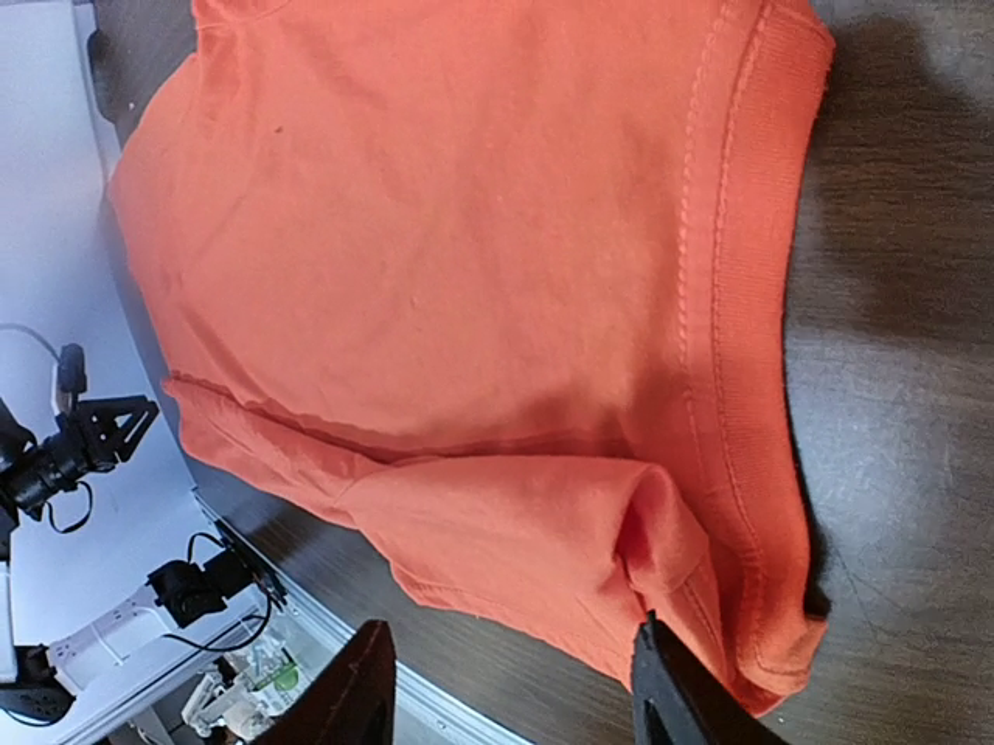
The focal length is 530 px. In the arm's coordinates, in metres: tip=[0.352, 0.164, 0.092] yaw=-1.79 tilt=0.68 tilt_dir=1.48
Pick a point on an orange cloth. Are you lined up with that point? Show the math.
Orange cloth: pixel (460, 249)
Spot straight below the gripper: (654, 488)
Error right in the image ≈ -0.081 m
Error up in the image ≈ 0.047 m
Image right, in the arm's axes = (cos(yaw), sin(yaw)) = (cos(-1.79), sin(-1.79)) = (-0.217, -0.976)
Image up, in the arm's axes = (-sin(yaw), cos(yaw)) = (0.976, -0.217)
Move = error right · image right + error up · image up = -0.081 · (-0.217, -0.976) + 0.047 · (0.976, -0.217) = (0.063, 0.069) m
Goal = tip + move = (0.352, 0.164) + (0.063, 0.069) = (0.415, 0.233) m
Distance to move = √(0.063² + 0.069²) = 0.093 m
Lined up (within 0.02 m)? 0.093 ≥ 0.02, so no
